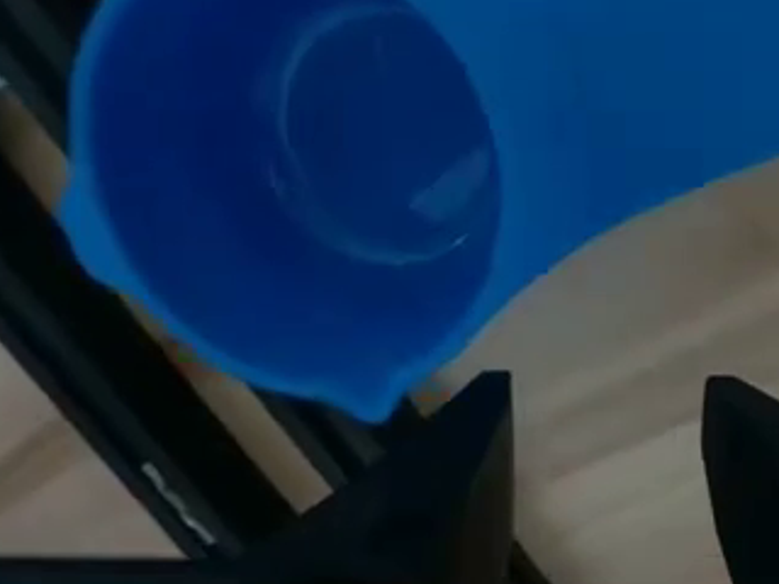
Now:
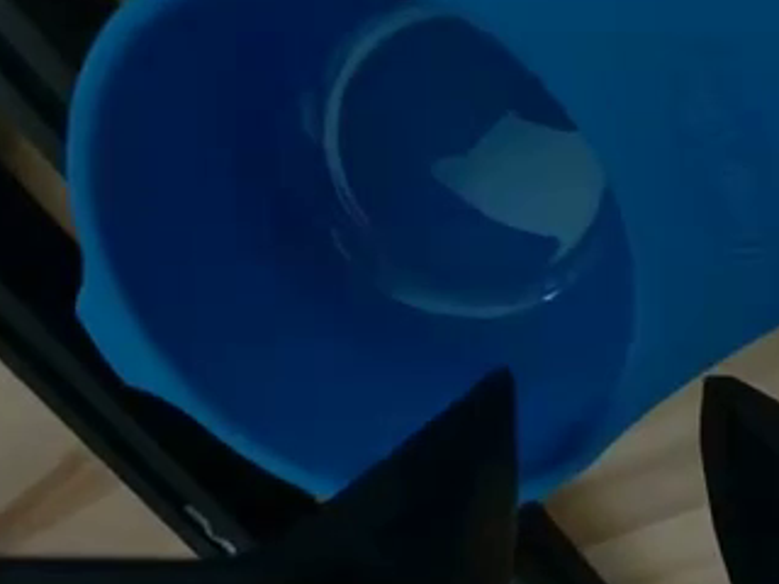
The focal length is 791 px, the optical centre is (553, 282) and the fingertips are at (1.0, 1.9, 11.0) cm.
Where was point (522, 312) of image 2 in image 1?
[429, 259]
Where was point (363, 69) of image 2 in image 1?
[313, 51]
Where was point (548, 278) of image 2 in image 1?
[451, 231]
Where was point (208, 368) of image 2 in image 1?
[171, 280]
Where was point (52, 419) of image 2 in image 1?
[30, 386]
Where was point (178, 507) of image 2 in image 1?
[137, 466]
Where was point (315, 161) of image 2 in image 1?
[267, 125]
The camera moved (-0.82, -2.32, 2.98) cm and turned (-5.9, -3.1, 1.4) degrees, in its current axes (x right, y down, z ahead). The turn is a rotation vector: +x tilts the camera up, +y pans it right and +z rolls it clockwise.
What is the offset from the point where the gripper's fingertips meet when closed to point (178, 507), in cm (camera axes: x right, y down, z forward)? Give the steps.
Match in image 1: (137, 466)
Lens distortion: small
With the camera's turn undone = (137, 466) rotated by (5.9, 3.1, -1.4) degrees = (201, 387)
Parallax in y = 387 - 507 = -120 px
Pixels from centre = 387 - 282 = 105 px
Depth = (focal length × move down - pixels from centre × move ahead) / parallax = (791 × (-2.32) - 105 × 2.98) / (-120) = (-1835.12 - 312.9) / (-120) = -2148.02 / (-120) = 17.9 cm
Right of the camera = (x - centre x) × depth / focal length = (178 - 553) × 17.9 / 791 = -8.5 cm
Down from the camera = (y - centre y) × depth / focal length = (507 - 282) × 17.9 / 791 = 5.1 cm
Offset = (right, down, depth) - fingertips = (-8.5, 5.1, 17.9) - (1.0, 1.9, 11.0) = (-9.5, 3.2, 6.9) cm
Is that point where the fingertips would close? no
